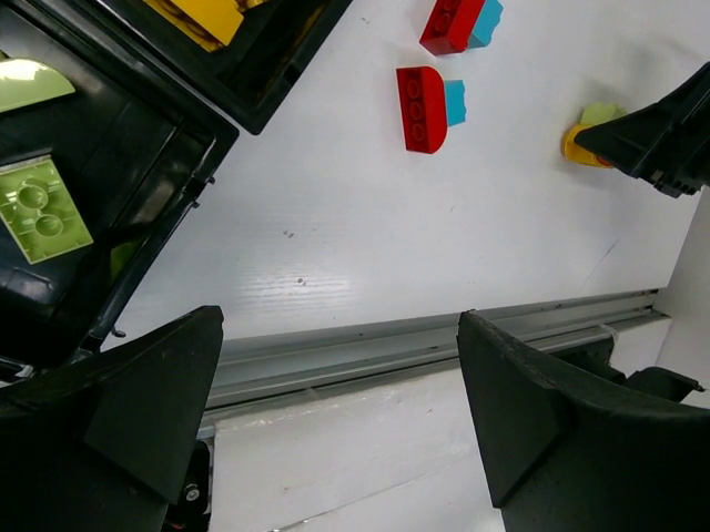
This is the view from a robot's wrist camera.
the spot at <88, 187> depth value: 247 mm.
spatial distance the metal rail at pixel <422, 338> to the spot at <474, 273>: 87 mm.
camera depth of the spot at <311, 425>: 394 mm.
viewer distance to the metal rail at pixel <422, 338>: 456 mm.
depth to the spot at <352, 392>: 411 mm.
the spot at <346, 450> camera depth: 430 mm.
